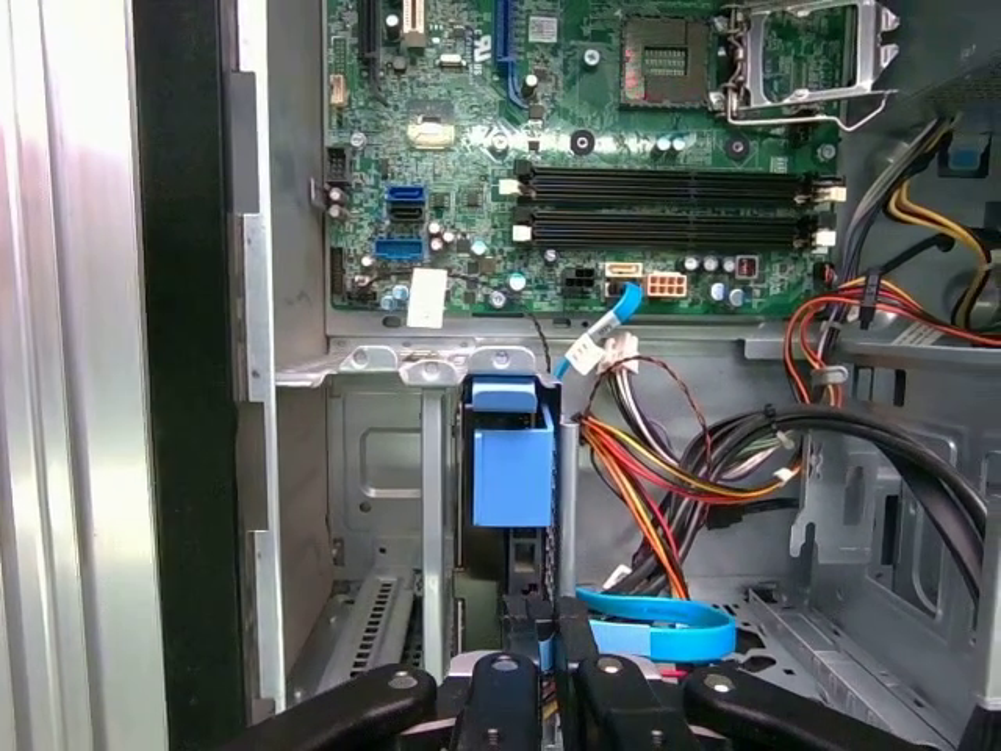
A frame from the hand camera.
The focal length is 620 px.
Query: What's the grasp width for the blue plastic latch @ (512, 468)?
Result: Best guess: 0.8 in.
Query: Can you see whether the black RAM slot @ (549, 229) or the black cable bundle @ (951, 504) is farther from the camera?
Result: The black RAM slot lies farther out.
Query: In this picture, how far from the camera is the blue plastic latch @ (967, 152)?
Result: It's roughly 12.0 in from the lens.
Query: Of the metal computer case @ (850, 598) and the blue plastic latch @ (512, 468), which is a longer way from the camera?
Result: Probably the metal computer case.
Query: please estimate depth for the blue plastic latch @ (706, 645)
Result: Approximately 6.2 in.
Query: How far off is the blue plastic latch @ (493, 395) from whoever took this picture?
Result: Estimated at 6.1 in.
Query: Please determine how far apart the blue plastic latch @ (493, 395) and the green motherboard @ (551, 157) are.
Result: ~6.8 in
